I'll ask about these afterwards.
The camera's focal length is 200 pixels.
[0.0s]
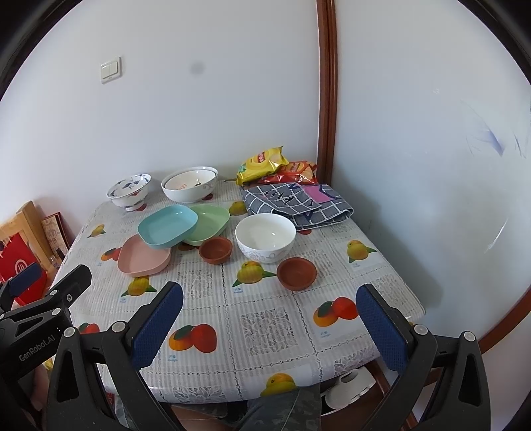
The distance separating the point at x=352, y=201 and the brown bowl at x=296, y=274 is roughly 18.4 in.
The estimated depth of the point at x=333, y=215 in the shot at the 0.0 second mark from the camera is 19.4 in.
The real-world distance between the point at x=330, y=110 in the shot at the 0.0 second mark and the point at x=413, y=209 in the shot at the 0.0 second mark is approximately 19.2 in.
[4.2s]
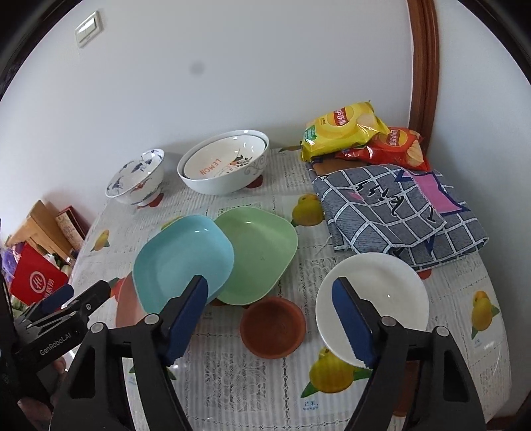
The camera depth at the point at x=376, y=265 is 7.9 in.
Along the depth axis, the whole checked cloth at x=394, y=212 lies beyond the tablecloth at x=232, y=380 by 3.1 in.
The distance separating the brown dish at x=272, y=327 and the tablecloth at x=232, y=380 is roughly 3.4 in.
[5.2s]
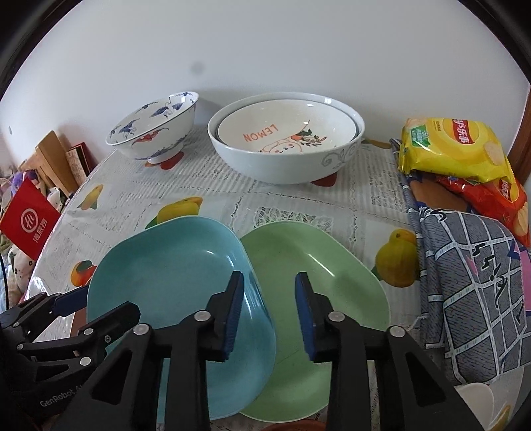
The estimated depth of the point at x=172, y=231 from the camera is 5.7 in.
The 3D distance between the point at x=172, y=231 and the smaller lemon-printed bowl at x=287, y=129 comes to 9.5 in.
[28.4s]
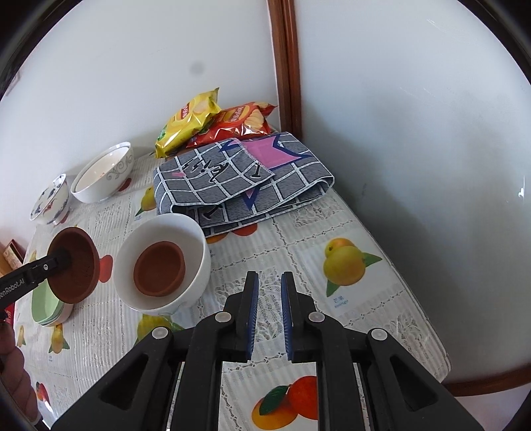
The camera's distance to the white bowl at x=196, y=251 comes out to 8.3 in.
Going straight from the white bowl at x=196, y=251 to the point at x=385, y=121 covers 14.0 in.
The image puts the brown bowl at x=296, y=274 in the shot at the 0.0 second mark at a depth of 14.6 in.
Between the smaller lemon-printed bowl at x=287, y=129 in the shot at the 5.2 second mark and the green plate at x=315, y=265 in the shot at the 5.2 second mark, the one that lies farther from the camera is the smaller lemon-printed bowl.
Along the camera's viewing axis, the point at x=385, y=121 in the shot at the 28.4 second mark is 10.9 in out.
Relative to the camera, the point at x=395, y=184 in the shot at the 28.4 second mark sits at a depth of 12.6 in.
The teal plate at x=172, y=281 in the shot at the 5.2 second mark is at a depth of 5.5 in.
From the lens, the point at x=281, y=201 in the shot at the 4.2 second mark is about 13.7 in away.
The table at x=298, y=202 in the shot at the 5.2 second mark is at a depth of 8.6 in.
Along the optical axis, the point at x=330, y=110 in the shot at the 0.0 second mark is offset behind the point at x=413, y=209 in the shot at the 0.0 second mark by 9.2 in.
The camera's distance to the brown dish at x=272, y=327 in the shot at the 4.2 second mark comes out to 8.4 in.
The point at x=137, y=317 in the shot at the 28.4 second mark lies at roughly 7.9 in from the camera.
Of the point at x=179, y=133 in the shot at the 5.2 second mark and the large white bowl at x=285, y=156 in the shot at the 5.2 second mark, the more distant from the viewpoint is the point at x=179, y=133 in the shot at the 5.2 second mark.
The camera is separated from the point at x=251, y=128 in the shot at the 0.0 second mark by 27.7 in.
